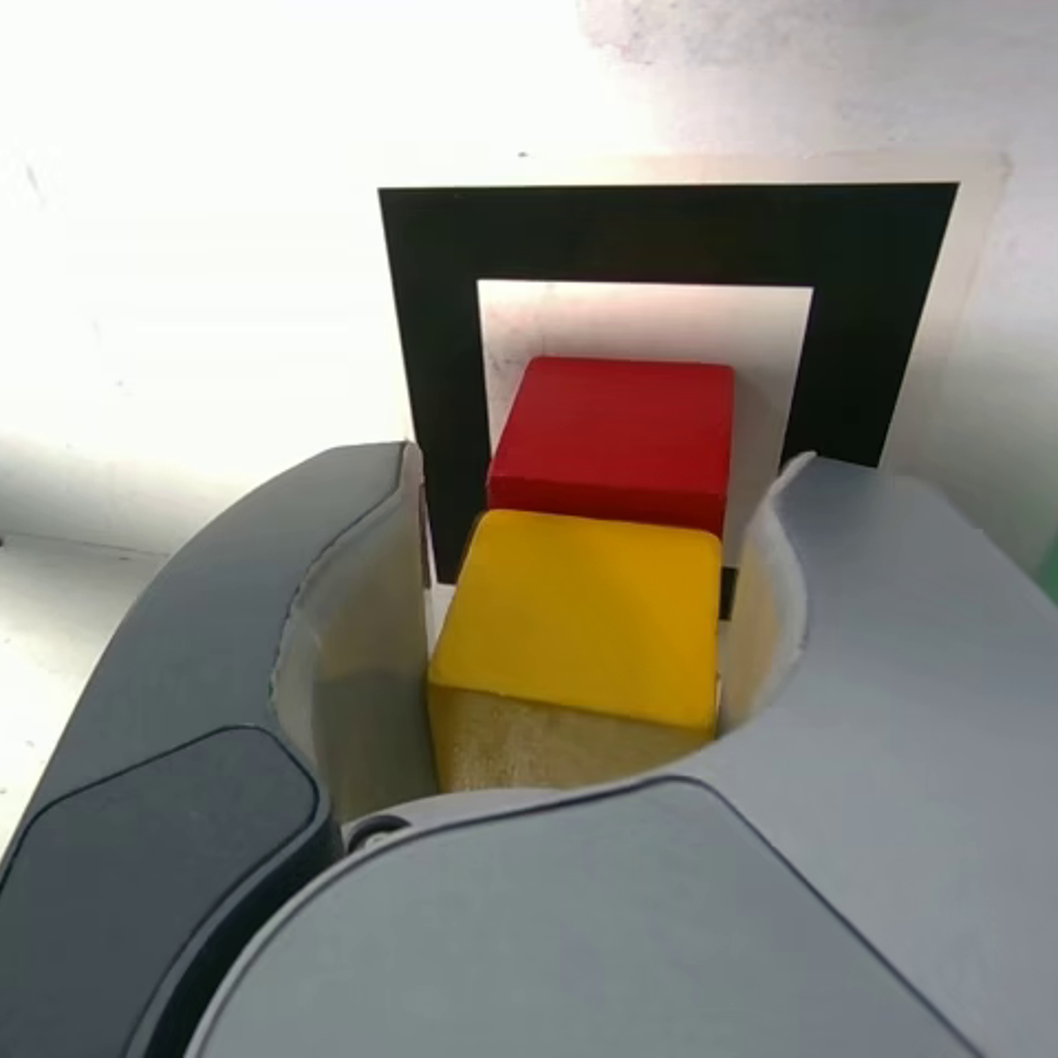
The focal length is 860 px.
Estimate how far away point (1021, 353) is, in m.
0.147
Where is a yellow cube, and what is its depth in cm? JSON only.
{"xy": [574, 671], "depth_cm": 12.1}
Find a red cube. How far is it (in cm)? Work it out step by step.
Position in the image: (607, 439)
Endpoints: (508, 424), (729, 452)
Apparent size = √((729 - 508)² + (452 - 424)²) = 223 px
Real size ≈ 3.9 cm
Distance = focal length × real size / apparent size = 860 × 3.9 / 223 = 15.0 cm
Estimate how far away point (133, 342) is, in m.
0.207
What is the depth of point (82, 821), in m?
0.071
